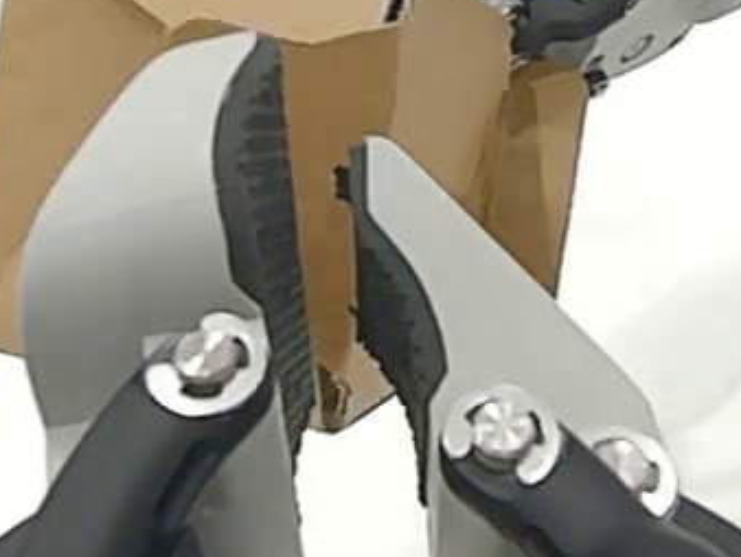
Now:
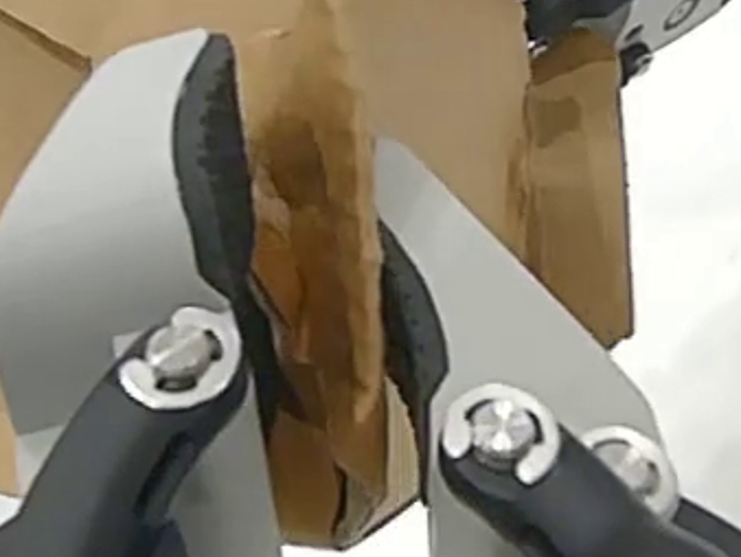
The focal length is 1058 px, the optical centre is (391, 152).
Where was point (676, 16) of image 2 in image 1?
[631, 51]
